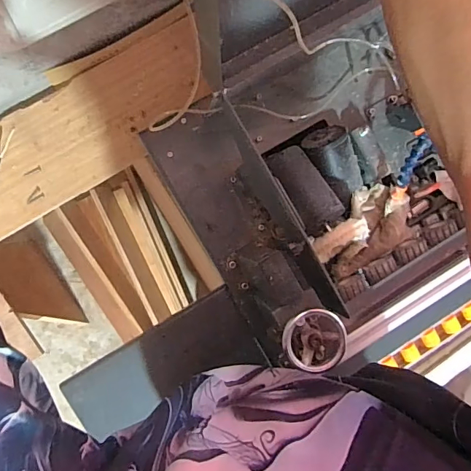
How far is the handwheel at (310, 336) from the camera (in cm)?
50.6
